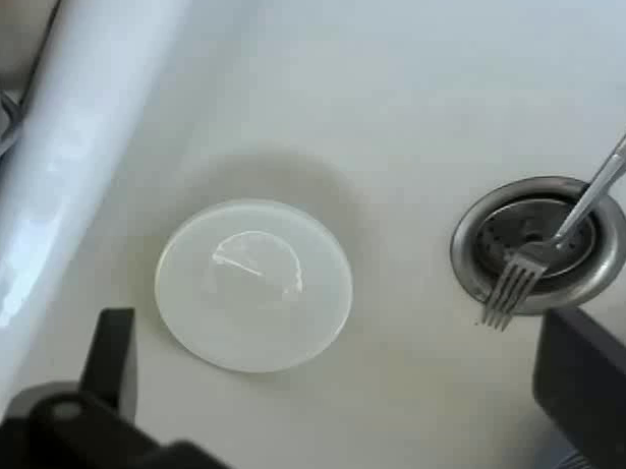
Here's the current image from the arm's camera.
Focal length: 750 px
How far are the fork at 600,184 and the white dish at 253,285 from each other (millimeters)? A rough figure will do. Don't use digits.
two hundred thirty-five millimetres
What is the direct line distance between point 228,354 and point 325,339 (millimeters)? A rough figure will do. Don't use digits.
seventy-three millimetres
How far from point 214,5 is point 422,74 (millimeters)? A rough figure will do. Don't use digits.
one hundred thirty-six millimetres
